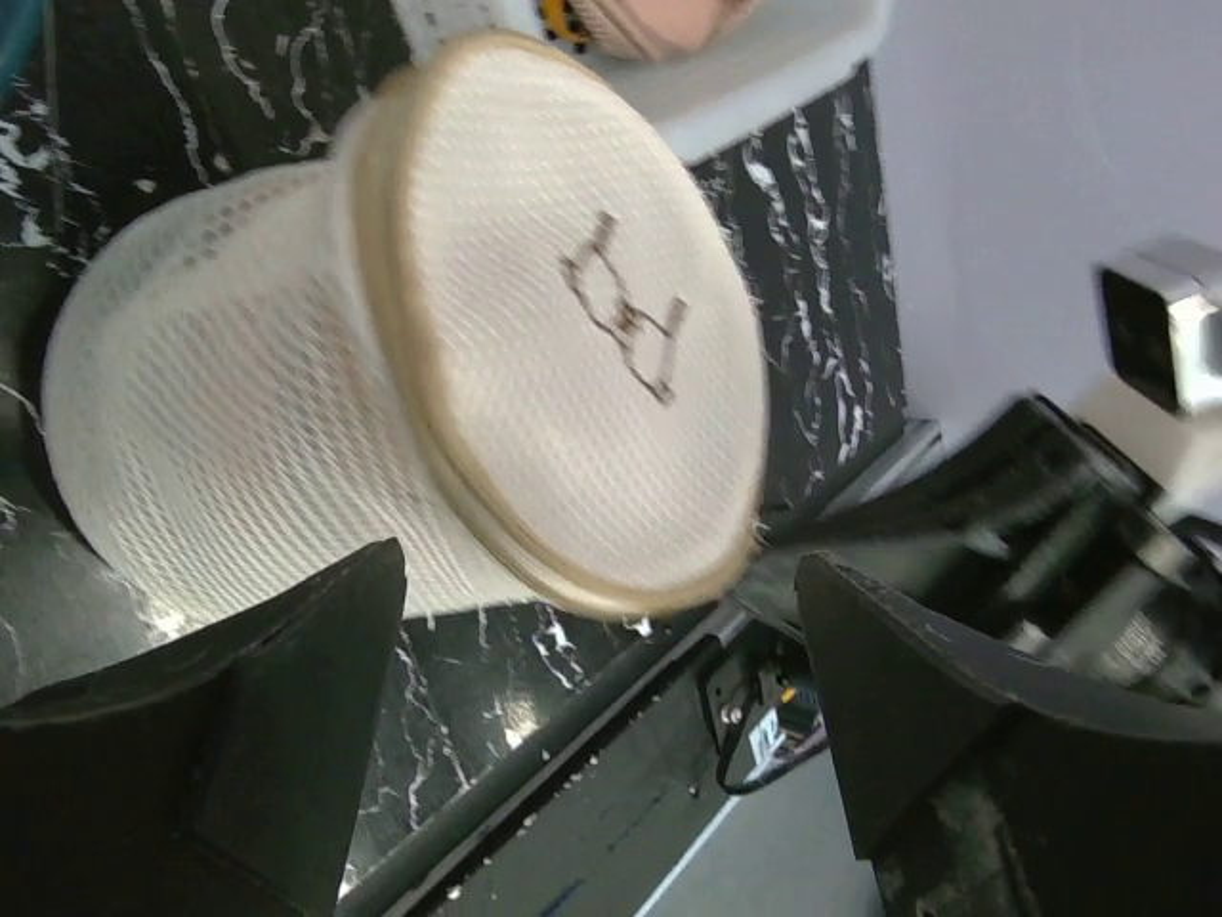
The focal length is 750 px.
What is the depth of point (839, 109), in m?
0.55
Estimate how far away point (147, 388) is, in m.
0.19
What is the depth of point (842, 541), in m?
0.24
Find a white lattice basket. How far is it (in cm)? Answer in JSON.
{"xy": [464, 339], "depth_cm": 15.8}
